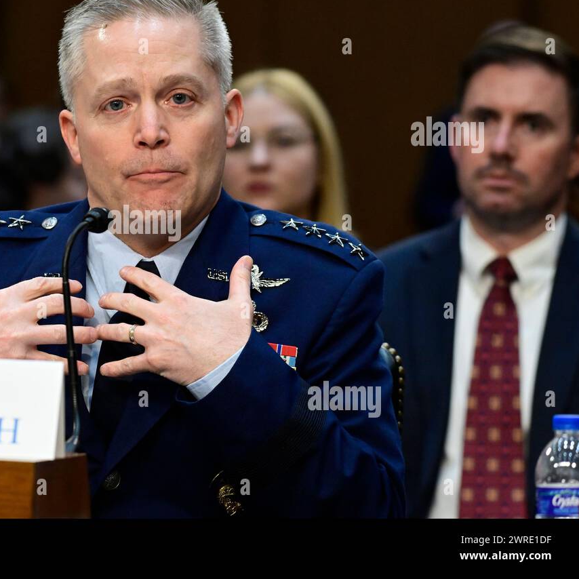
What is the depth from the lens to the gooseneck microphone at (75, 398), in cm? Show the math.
Edge pixels: (100, 207), (66, 452)
Physical size parallel to the image plane ≈ 38.1 cm
Size in pixels = sqrt((100 - 66)^2 + (452 - 207)^2) = 247 px
Focal length ≈ 1330 px
Distance from the camera = focal length * physical size / size in pixels = 1330 * 38.1 / 247 = 205.2 cm
